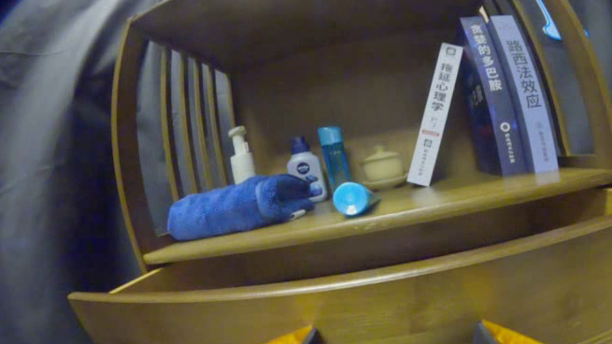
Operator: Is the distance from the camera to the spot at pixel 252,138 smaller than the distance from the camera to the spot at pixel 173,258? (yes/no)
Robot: no
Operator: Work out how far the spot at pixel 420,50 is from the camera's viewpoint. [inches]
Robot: Looking through the camera, the spot at pixel 420,50 is about 22.9 inches away.
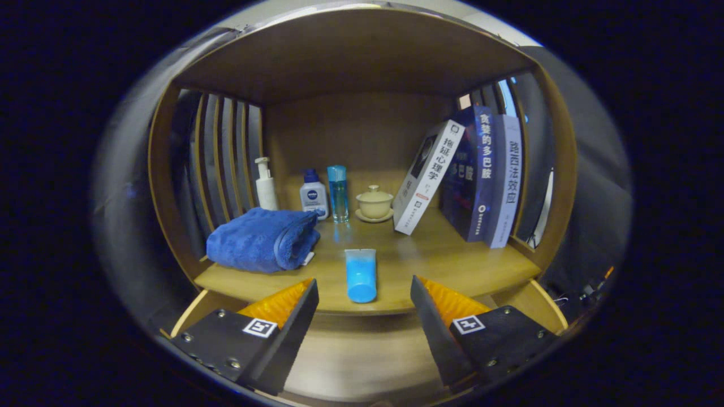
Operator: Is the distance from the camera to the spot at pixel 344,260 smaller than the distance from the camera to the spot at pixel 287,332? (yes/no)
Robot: no
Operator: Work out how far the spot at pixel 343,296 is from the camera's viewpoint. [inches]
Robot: Looking through the camera, the spot at pixel 343,296 is about 7.7 inches away.
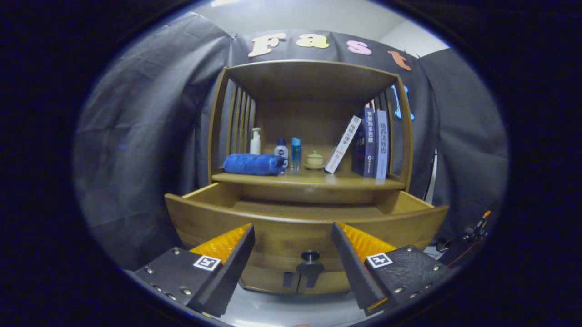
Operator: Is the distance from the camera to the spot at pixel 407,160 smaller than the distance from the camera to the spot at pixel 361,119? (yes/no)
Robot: yes
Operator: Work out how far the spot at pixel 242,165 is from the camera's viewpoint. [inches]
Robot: Looking through the camera, the spot at pixel 242,165 is about 15.8 inches away.
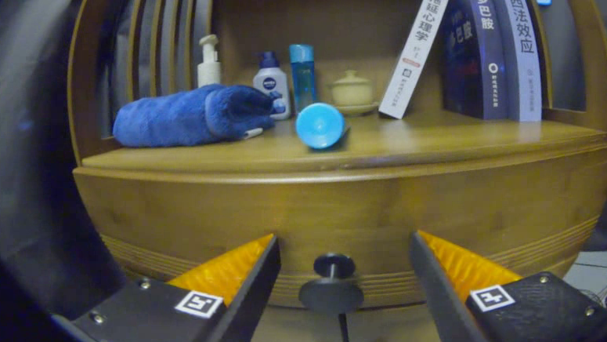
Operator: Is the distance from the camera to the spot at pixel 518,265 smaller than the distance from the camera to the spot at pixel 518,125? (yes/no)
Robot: yes
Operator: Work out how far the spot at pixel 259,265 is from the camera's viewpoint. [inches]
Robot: Looking through the camera, the spot at pixel 259,265 is about 4.7 inches away.
